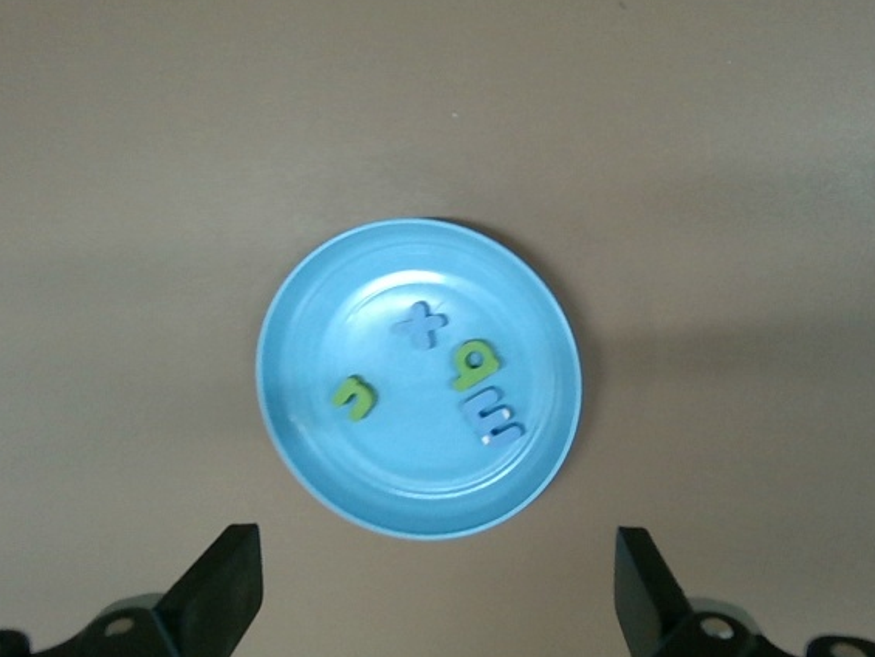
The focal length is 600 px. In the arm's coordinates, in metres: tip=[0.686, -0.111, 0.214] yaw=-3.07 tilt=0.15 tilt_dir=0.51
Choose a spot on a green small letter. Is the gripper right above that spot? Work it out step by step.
Green small letter: pixel (474, 363)
Going straight down, the gripper lands at: (505, 381)
Error right in the picture ≈ -0.019 m
Error up in the picture ≈ 0.011 m
Picture right, in the arm's axes = (cos(yaw), sin(yaw)) = (cos(-3.07), sin(-3.07)) = (-0.997, -0.072)
Picture up, in the arm's axes = (-sin(yaw), cos(yaw)) = (0.072, -0.997)
Move = error right · picture right + error up · picture up = -0.019 · (-0.997, -0.072) + 0.011 · (0.072, -0.997) = (0.020, -0.010) m
Target = tip + move = (0.686, -0.111) + (0.020, -0.010) = (0.706, -0.121) m
Length of the move = √(0.020² + (-0.010)²) = 0.022 m
Lined up (within 0.02 m)? 0.022 ≥ 0.02, so no
